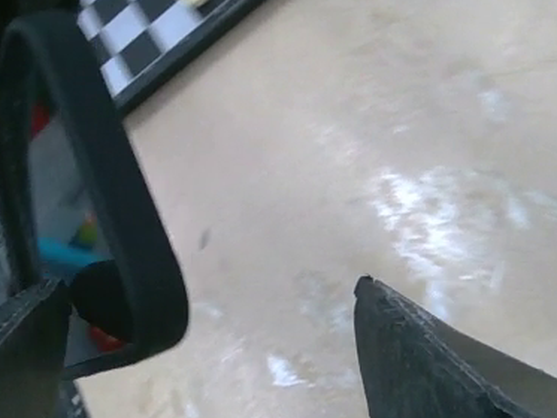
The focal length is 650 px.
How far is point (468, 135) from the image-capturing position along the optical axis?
414 mm

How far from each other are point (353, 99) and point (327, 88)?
22 mm

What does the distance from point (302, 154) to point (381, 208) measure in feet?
0.233

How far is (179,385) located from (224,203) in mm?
131

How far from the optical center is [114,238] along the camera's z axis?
4.61 inches

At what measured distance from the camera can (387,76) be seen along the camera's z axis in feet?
1.476

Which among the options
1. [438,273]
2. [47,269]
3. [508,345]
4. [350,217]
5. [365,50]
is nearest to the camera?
[47,269]

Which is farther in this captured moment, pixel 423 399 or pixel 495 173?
pixel 495 173

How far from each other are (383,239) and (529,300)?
0.090m

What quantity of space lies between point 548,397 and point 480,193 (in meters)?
0.327

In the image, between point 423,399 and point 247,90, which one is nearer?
point 423,399

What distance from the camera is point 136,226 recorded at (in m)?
0.118

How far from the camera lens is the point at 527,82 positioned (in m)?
0.411

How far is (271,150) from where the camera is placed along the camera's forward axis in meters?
0.467

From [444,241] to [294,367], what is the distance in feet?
0.393

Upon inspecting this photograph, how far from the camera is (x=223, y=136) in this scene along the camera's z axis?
48.8 centimetres

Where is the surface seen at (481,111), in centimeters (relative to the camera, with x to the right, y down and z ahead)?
(12.5, -6.1, 41.6)

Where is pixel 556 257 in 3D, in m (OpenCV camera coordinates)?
(0.152, 0.027, 0.372)

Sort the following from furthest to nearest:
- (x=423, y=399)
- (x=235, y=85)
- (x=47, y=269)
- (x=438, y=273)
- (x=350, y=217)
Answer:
(x=235, y=85) → (x=350, y=217) → (x=438, y=273) → (x=47, y=269) → (x=423, y=399)

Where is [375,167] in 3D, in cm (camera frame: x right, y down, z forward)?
(6.2, -2.7, 43.1)

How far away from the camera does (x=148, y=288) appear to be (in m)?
0.118

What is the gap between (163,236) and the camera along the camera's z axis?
12.0 cm

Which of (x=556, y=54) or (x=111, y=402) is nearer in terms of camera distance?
(x=556, y=54)
